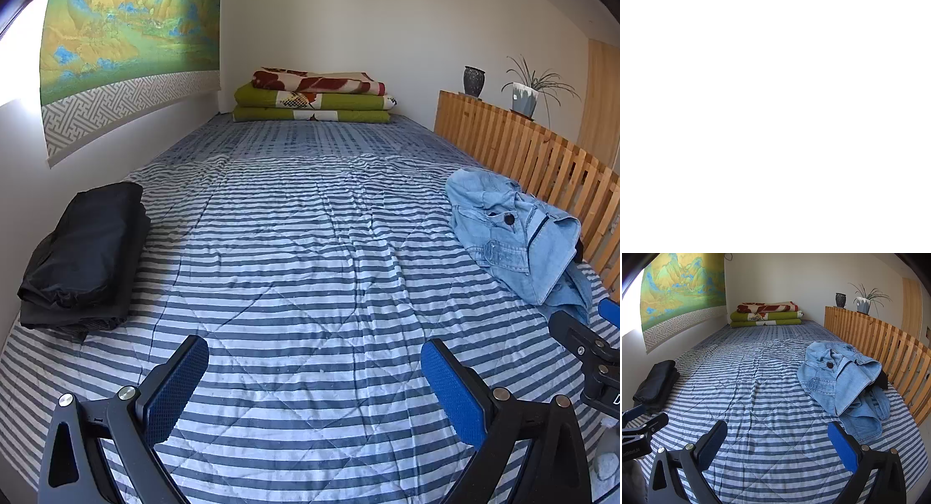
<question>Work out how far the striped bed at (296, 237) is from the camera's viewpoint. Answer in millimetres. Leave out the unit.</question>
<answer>443</answer>
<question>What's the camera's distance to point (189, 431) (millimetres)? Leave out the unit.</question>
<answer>196</answer>
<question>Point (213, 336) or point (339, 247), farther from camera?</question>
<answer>point (339, 247)</answer>
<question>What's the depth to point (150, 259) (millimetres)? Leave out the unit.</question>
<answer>396</answer>
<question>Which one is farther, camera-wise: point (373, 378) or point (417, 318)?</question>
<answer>point (417, 318)</answer>
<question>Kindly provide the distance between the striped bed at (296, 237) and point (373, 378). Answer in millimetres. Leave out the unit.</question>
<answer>269</answer>
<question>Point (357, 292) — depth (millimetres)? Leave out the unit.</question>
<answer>350</answer>
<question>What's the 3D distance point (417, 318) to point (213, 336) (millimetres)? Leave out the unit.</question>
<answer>262</answer>
